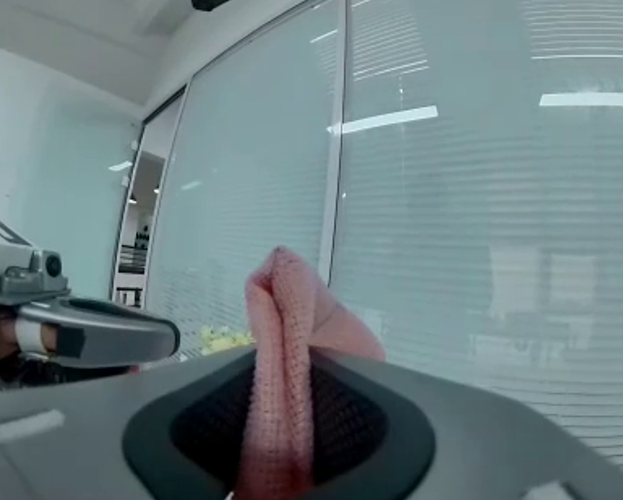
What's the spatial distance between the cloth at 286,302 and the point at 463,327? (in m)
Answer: 0.468 m.
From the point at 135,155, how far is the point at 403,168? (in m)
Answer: 2.354 m.
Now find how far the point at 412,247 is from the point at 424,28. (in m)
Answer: 0.627 m.
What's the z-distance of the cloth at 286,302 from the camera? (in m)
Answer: 0.108 m.
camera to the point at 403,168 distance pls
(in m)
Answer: 0.533 m.
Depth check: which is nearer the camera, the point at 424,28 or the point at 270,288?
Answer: The point at 270,288.
